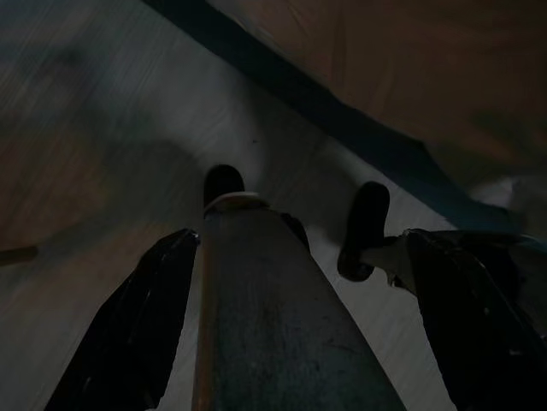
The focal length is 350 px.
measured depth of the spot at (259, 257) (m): 0.180
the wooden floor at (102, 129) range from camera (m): 0.539
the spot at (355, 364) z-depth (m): 0.118
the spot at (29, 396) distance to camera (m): 0.537
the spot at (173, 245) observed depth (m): 0.096
